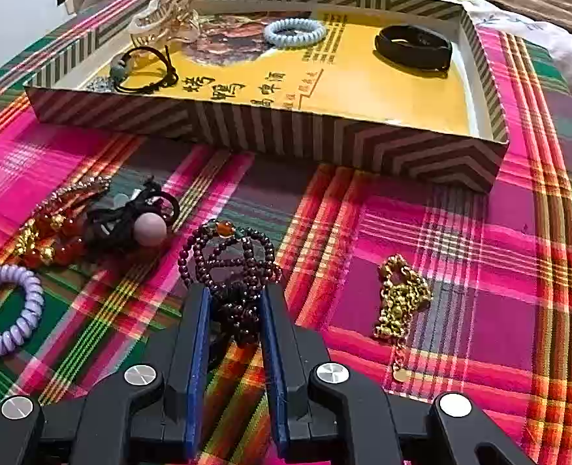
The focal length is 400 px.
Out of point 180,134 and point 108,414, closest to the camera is point 108,414.
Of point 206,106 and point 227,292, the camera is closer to point 227,292.
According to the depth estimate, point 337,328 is 6.3 in from the camera.
